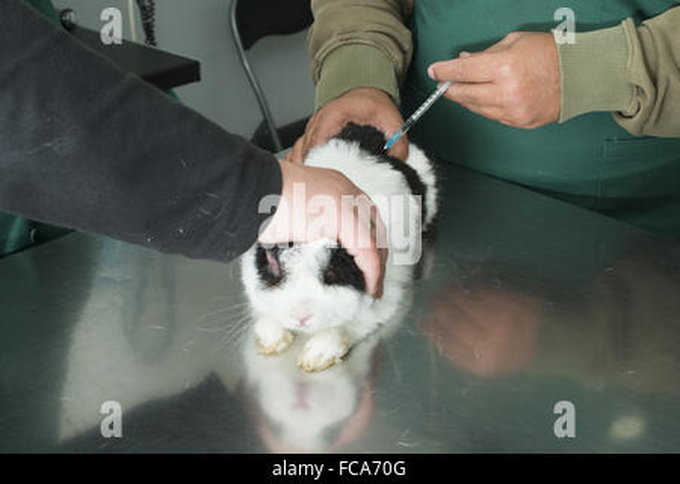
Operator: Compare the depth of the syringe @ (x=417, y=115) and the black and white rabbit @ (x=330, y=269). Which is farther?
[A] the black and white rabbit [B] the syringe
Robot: B
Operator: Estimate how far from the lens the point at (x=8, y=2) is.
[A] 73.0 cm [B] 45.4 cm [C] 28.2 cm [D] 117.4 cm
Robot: A
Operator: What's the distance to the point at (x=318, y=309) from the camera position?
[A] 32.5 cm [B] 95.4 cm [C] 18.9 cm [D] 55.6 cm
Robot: B
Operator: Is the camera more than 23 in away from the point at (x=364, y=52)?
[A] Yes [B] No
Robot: A
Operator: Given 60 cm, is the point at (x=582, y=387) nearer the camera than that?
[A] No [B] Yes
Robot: A
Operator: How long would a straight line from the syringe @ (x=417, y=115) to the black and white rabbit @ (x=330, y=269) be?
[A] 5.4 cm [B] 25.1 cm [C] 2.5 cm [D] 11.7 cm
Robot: B
